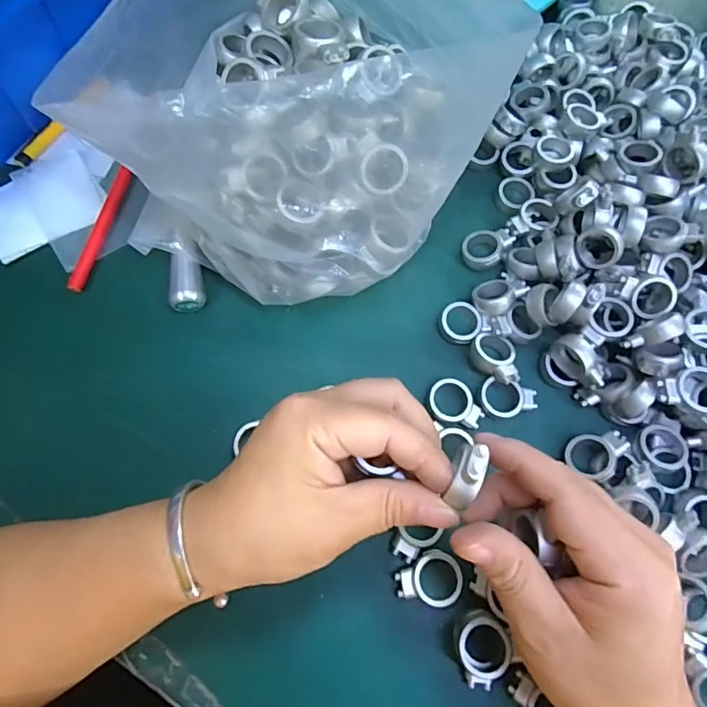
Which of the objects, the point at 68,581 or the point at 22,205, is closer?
the point at 68,581

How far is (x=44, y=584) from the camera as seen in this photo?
0.687ft

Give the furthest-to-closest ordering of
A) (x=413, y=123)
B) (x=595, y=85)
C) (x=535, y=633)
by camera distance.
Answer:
(x=595, y=85) > (x=413, y=123) > (x=535, y=633)

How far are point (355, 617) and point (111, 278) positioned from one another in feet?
0.802

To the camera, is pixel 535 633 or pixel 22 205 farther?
pixel 22 205

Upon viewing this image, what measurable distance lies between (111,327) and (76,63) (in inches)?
5.98

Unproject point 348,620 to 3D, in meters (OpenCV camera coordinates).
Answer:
(-0.003, 0.136, 0.271)

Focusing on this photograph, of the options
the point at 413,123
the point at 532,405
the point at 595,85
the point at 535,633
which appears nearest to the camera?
the point at 535,633

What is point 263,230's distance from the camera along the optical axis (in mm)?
258

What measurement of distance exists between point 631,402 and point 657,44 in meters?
0.276

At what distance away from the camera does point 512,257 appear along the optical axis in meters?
0.321

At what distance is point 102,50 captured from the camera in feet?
0.726

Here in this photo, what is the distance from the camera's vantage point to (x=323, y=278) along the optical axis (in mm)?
280

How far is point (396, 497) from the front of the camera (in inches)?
8.38

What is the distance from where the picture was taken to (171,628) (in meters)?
0.267

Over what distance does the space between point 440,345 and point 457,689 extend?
0.585ft

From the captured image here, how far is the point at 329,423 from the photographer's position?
0.203m

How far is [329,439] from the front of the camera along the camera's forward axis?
20.1cm

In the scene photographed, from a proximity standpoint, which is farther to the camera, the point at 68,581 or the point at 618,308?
the point at 618,308

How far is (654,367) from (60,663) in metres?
0.320

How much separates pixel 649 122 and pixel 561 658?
319 mm

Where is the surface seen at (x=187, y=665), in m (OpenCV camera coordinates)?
(-0.084, 0.155, 0.264)

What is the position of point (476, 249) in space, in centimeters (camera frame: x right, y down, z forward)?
(8.3, -7.1, 33.5)
